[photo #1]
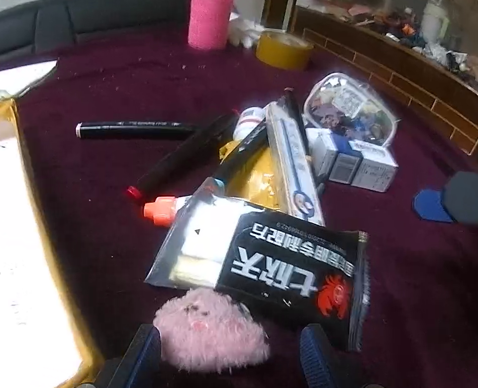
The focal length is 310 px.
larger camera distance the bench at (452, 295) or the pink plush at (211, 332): bench
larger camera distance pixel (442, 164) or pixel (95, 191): pixel (442, 164)
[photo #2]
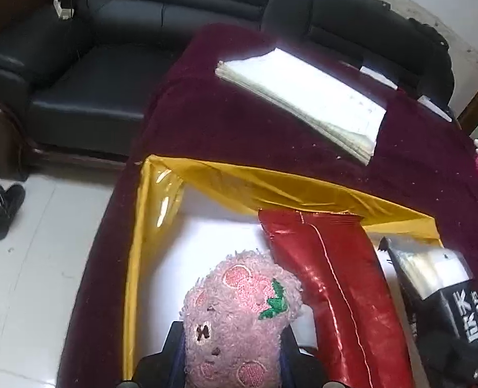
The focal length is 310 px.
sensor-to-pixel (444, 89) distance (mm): 1274
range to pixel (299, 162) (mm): 263
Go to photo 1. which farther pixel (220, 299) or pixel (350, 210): pixel (350, 210)
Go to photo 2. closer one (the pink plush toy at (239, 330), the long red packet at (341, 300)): pink plush toy
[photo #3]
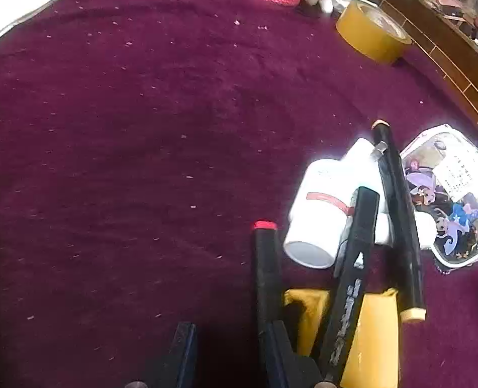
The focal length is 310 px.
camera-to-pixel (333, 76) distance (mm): 305
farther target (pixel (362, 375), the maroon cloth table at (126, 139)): maroon cloth table at (126, 139)
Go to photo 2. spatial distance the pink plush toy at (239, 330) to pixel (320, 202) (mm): 119
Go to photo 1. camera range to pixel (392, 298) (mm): 191
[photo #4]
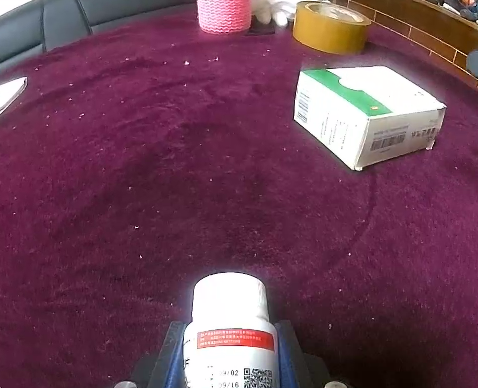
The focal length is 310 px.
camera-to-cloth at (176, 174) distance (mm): 191
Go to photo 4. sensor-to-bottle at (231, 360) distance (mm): 76
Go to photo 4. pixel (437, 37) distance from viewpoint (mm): 789
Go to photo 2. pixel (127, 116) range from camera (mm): 813
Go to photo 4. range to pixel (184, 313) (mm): 127
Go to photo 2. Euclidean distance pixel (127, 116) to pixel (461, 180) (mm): 796
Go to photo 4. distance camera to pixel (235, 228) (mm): 161
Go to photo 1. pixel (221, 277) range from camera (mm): 149
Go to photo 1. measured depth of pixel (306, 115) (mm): 329
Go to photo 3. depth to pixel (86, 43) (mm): 231
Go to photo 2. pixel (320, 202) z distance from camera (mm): 186
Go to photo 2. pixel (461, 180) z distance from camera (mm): 394
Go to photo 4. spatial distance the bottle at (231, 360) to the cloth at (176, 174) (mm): 134
